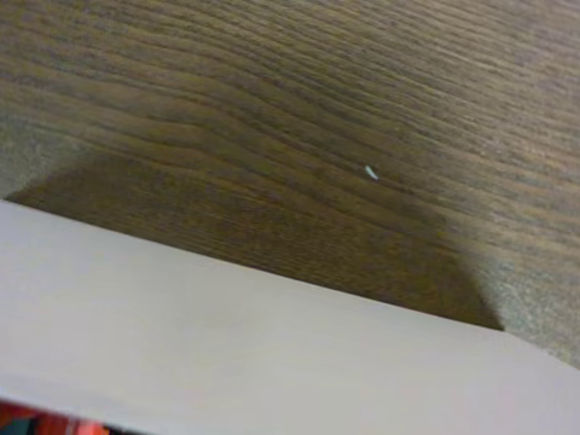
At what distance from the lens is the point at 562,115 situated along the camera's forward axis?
0.464 ft

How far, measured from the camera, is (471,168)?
141 millimetres

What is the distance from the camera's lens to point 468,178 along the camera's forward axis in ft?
0.462

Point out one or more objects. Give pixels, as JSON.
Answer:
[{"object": "box wall", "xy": [259, 351]}, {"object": "red toy", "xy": [30, 424]}]

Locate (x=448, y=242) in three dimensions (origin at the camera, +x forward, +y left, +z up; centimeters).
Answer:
(14.1, -5.6, -0.9)

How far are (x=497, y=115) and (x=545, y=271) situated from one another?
59 mm

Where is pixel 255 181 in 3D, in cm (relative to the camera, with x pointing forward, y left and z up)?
(13.8, 1.2, 1.2)

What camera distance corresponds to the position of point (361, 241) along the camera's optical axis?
0.458 feet

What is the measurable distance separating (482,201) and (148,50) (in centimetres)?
13.0

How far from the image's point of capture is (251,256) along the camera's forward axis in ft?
0.453

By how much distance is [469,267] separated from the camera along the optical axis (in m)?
0.141

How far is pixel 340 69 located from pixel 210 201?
0.213ft

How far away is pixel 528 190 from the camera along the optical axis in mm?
142

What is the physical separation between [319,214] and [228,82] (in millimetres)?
56

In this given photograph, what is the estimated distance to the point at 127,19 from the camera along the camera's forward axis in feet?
0.444
